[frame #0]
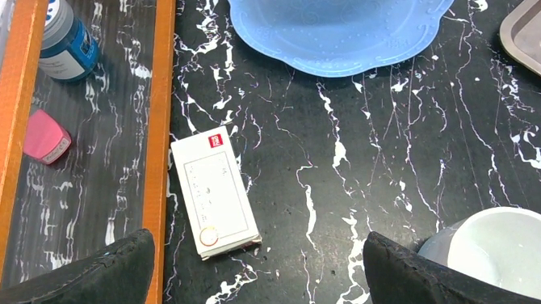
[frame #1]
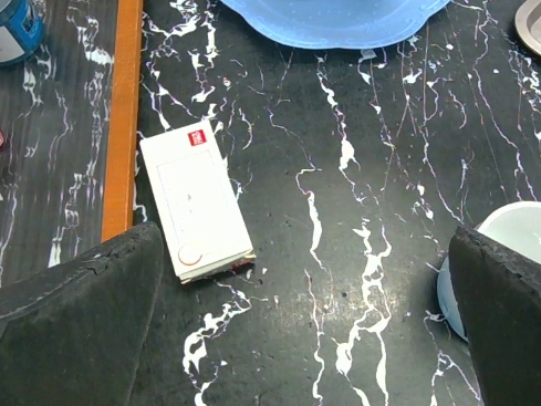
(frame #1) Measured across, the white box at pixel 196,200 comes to two inches.
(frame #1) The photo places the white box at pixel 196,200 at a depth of fourteen inches.
